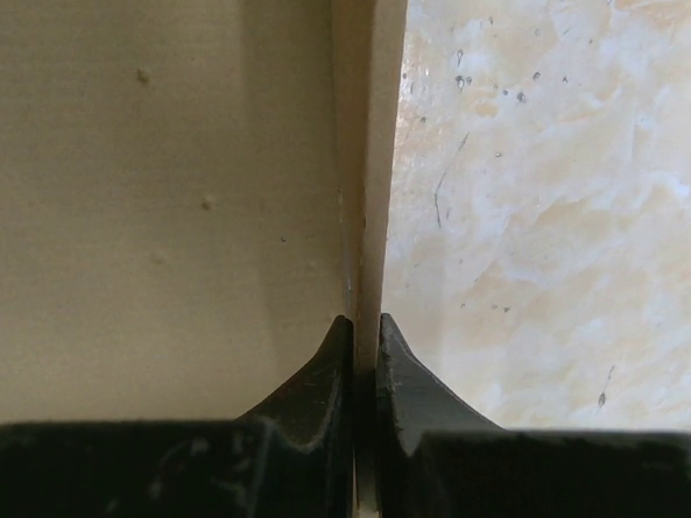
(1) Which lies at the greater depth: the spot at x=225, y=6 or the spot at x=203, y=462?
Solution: The spot at x=225, y=6.
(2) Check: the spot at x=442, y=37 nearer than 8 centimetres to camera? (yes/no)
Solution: No.
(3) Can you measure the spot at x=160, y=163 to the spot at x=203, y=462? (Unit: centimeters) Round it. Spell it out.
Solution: Twelve centimetres.
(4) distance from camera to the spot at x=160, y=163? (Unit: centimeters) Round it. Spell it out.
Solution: Fourteen centimetres.
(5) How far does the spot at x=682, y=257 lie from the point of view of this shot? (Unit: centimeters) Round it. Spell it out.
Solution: Nineteen centimetres.
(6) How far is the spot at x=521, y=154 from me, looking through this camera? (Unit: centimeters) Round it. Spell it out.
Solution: Sixteen centimetres.
